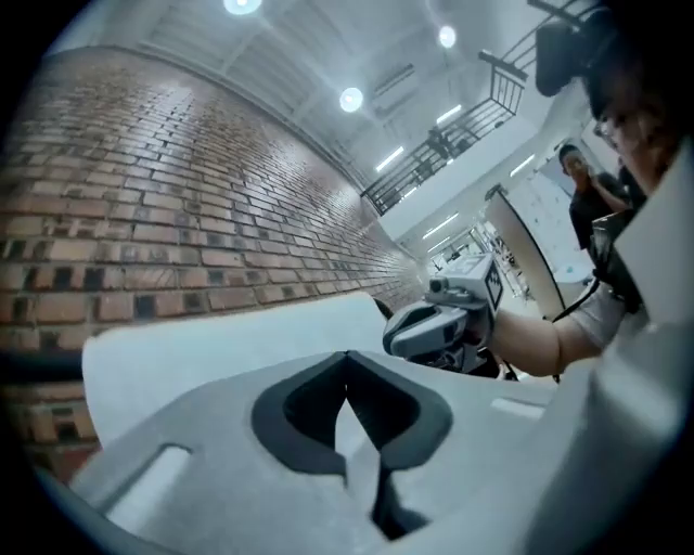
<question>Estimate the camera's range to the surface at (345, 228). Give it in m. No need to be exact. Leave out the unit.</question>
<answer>1.3</answer>
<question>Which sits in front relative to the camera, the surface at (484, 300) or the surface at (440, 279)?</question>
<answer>surface at (484, 300)</answer>
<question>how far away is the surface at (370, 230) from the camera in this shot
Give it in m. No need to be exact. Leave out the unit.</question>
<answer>2.1</answer>
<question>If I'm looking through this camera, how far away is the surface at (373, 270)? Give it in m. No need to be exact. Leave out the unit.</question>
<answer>1.3</answer>
